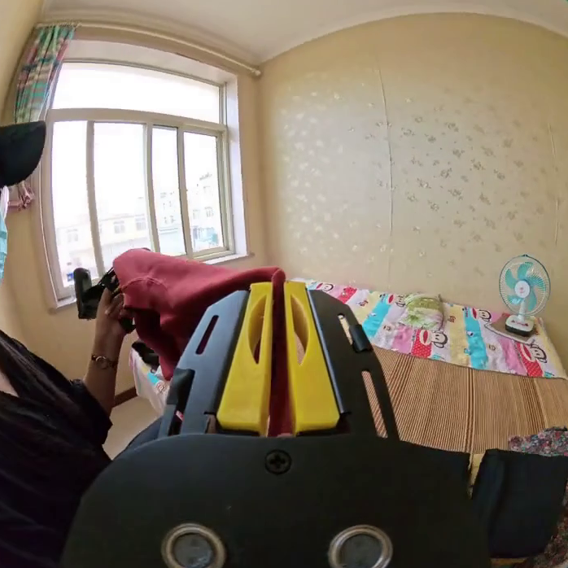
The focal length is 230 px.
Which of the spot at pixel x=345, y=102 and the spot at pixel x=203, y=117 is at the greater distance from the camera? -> spot at pixel x=203, y=117
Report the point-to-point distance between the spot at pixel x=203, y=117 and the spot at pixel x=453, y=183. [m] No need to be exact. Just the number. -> 2.3
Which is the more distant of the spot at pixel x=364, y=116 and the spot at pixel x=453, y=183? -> spot at pixel x=364, y=116
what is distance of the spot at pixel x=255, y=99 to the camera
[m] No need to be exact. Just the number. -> 2.1
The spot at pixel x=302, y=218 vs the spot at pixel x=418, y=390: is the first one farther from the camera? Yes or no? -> yes
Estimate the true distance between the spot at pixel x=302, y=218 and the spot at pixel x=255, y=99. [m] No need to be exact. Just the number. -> 1.5
